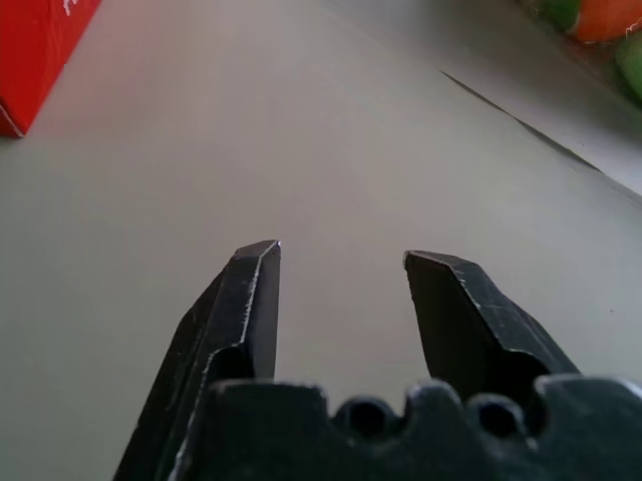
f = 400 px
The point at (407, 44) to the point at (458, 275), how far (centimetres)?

20.6 cm.

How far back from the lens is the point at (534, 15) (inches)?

10.9 in.

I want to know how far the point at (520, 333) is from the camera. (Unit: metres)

0.063 m.

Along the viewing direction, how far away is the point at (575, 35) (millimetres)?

257 mm.

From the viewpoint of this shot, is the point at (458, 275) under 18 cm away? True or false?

True.

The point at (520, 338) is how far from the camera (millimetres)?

62 mm.

